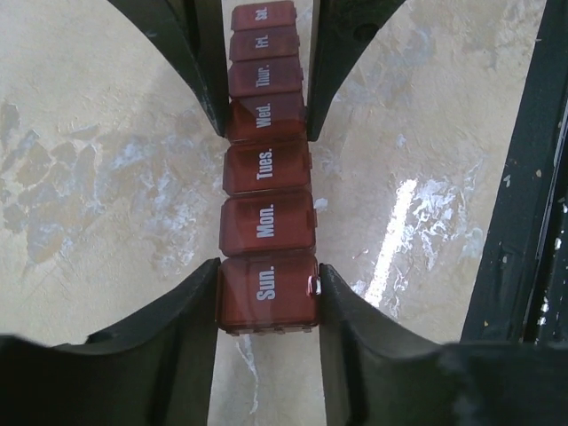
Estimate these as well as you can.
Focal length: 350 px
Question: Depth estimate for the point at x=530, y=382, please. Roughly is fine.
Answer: ~3 cm

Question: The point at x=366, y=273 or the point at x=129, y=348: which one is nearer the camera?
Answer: the point at x=129, y=348

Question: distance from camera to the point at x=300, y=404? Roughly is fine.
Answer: ~20 cm

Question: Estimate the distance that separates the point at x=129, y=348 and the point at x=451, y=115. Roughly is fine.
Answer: ~24 cm

